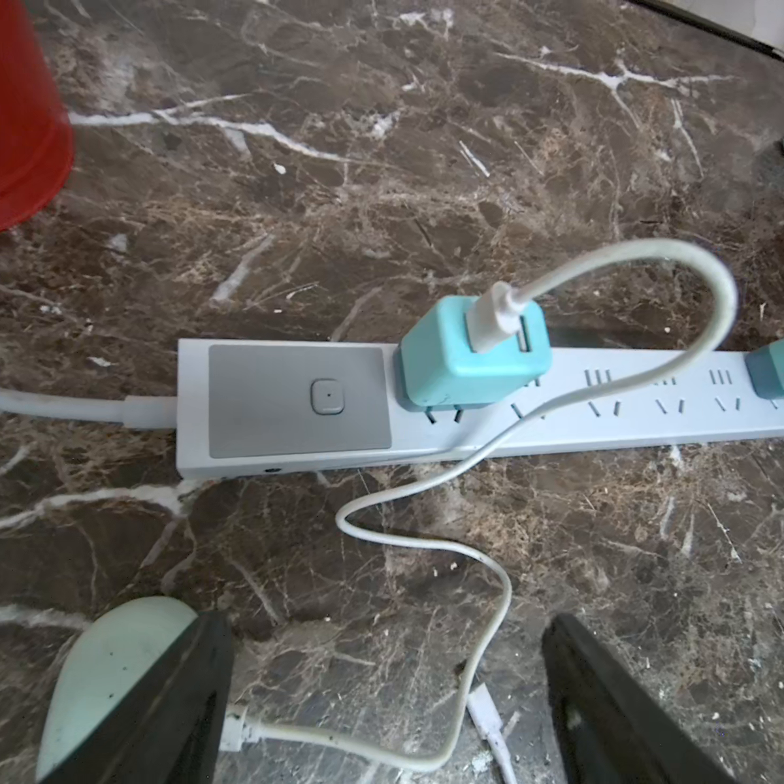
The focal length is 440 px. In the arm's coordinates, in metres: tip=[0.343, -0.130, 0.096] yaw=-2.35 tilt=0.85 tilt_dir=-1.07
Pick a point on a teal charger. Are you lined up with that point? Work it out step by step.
Teal charger: pixel (467, 360)
Where the gripper would land if lowered straight down: (314, 602)
Gap right in the image: about 0.029 m
Gap up in the image: about 0.068 m
Image right, in the arm's axes = (cos(yaw), sin(yaw)) = (cos(-2.35), sin(-2.35)) = (-0.703, -0.711)
Image up, in the arm's axes = (-sin(yaw), cos(yaw)) = (0.711, -0.703)
Move = gap right * image right + gap up * image up = 0.029 * (-0.703, -0.711) + 0.068 * (0.711, -0.703) = (0.028, -0.068) m
New position = tip + move = (0.343, -0.130) + (0.028, -0.068) = (0.371, -0.198) m
Length of the move = sqrt(0.028^2 + (-0.068)^2) = 0.074 m
Lined up (within 0.02 m)? 0.074 >= 0.02, so no
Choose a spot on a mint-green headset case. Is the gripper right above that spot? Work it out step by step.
Mint-green headset case: pixel (114, 671)
Where the gripper would land if lowered straight down: (314, 602)
Gap right in the image: about -0.062 m
Gap up in the image: about -0.014 m
Image right, in the arm's axes = (cos(yaw), sin(yaw)) = (cos(-2.35), sin(-2.35)) = (-0.703, -0.711)
Image up, in the arm's axes = (-sin(yaw), cos(yaw)) = (0.711, -0.703)
Move = gap right * image right + gap up * image up = -0.062 * (-0.703, -0.711) + (-0.014) * (0.711, -0.703) = (0.034, 0.054) m
New position = tip + move = (0.343, -0.130) + (0.034, 0.054) = (0.377, -0.076) m
Length of the move = sqrt(0.034^2 + 0.054^2) = 0.064 m
Lined up (within 0.02 m)? 0.064 >= 0.02, so no
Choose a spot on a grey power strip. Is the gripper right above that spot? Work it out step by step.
Grey power strip: pixel (609, 420)
Where the gripper would land if lowered straight down: (314, 602)
Gap right in the image: about 0.128 m
Gap up in the image: about 0.071 m
Image right, in the arm's axes = (cos(yaw), sin(yaw)) = (cos(-2.35), sin(-2.35)) = (-0.703, -0.711)
Image up, in the arm's axes = (-sin(yaw), cos(yaw)) = (0.711, -0.703)
Move = gap right * image right + gap up * image up = 0.128 * (-0.703, -0.711) + 0.071 * (0.711, -0.703) = (-0.040, -0.141) m
New position = tip + move = (0.343, -0.130) + (-0.040, -0.141) = (0.303, -0.271) m
Length of the move = sqrt((-0.040)^2 + (-0.141)^2) = 0.147 m
Lined up (within 0.02 m)? 0.147 >= 0.02, so no
